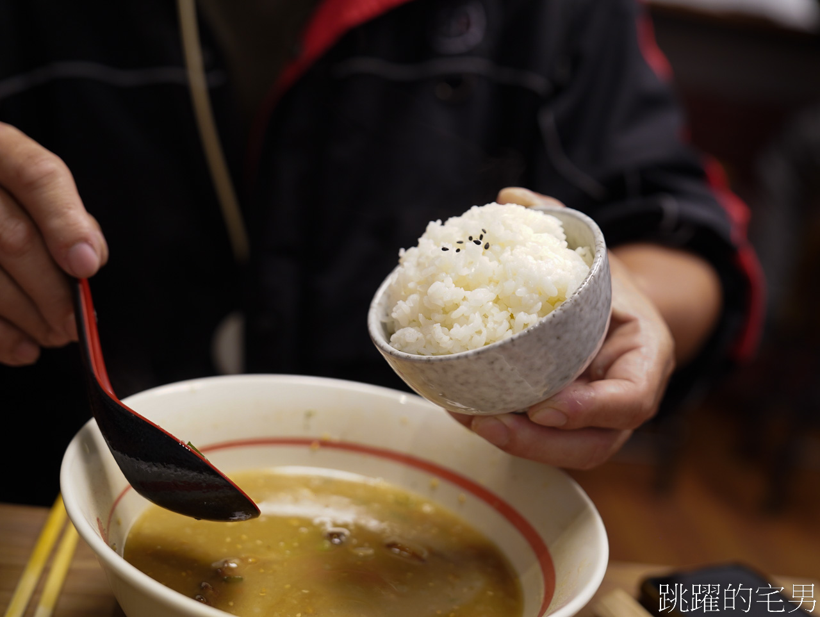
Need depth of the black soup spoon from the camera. About 0.450 m
